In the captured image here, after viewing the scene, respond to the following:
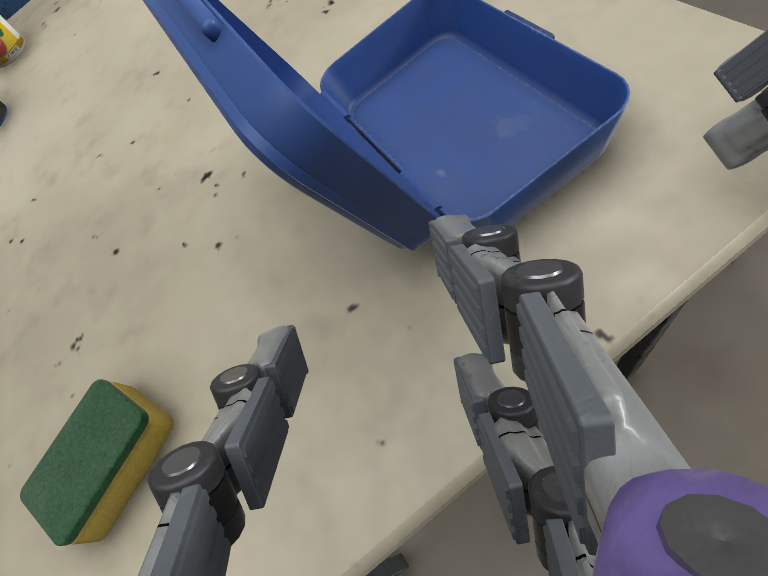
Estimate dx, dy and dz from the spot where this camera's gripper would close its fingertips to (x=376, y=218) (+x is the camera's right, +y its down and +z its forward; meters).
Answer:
(0.000, -0.057, 0.064)

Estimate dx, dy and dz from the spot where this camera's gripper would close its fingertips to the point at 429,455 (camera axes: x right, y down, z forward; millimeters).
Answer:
(30, 75, 114)

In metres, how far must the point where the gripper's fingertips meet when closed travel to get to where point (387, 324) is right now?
0.16

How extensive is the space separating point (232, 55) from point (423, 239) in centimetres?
12.5

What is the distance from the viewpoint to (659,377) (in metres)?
0.88

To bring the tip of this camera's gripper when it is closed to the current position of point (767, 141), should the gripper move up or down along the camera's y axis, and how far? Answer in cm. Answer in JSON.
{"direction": "up", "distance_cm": 8.6}

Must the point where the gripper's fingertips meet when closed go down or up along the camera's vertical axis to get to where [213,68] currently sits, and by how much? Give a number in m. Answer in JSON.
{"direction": "up", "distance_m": 0.114}

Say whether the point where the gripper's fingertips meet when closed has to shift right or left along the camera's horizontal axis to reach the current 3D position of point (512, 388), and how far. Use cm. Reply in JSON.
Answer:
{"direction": "right", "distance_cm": 4.5}

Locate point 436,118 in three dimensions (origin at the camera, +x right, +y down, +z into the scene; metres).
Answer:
(0.043, -0.138, 0.356)

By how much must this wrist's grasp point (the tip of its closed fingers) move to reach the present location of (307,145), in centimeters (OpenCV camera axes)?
(-2.5, -7.6, 1.5)

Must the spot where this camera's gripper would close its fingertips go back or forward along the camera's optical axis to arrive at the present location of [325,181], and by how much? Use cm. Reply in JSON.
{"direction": "forward", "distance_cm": 3.0}

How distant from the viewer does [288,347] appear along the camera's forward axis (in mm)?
148

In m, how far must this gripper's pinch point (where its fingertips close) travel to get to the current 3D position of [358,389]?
0.15

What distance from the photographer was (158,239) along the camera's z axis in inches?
16.47

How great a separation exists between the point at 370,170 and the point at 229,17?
208mm

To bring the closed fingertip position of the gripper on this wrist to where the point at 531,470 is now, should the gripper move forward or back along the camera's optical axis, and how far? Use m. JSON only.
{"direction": "back", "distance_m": 0.034}

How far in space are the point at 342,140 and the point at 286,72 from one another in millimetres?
227

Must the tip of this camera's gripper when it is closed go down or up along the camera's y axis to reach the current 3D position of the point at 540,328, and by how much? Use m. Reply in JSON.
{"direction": "up", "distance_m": 0.017}

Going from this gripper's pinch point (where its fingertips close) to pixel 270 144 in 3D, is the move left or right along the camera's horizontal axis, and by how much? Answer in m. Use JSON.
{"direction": "left", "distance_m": 0.038}

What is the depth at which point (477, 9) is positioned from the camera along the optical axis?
344 mm
